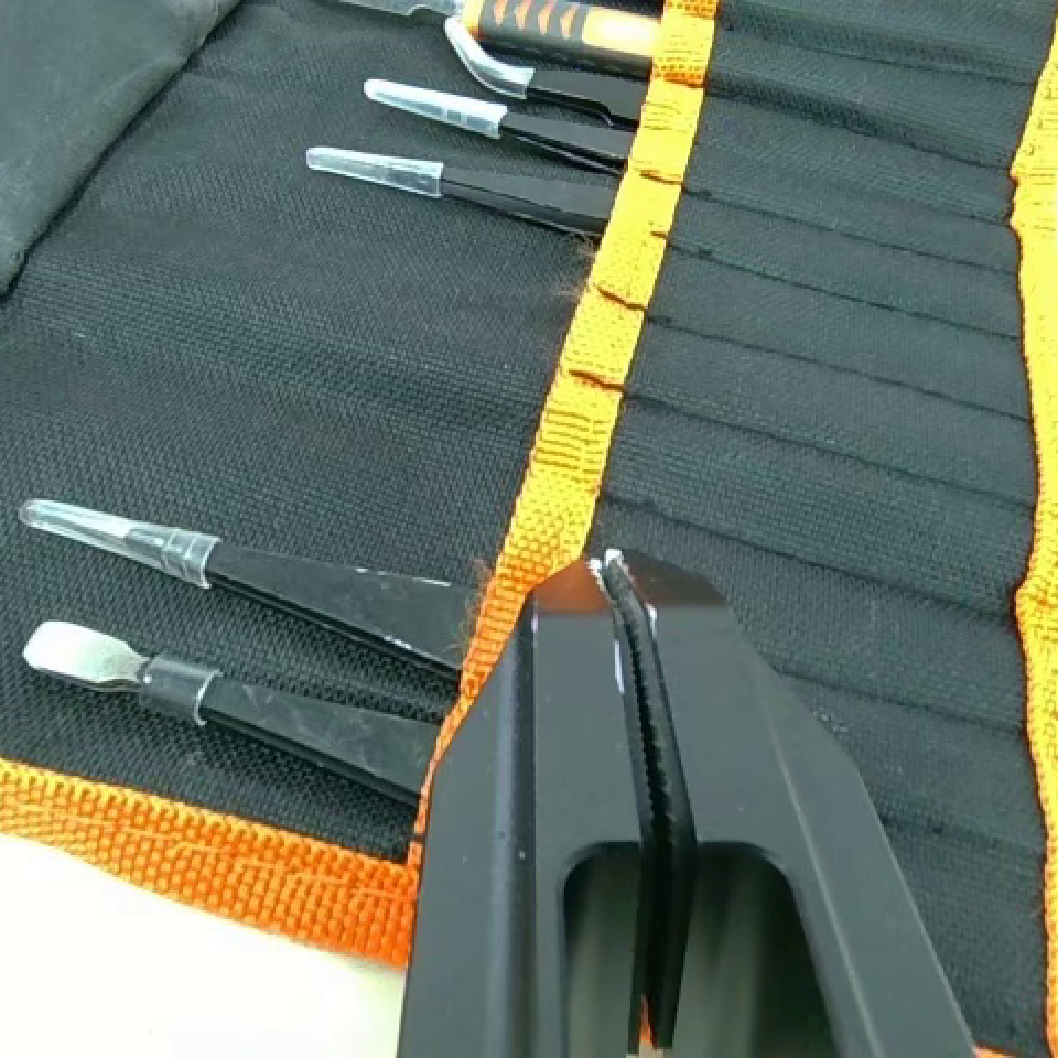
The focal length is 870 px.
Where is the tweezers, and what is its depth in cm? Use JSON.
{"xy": [598, 148], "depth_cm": 16.0}
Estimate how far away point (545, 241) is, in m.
0.15
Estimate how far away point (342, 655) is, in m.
0.11
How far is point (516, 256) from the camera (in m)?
0.15
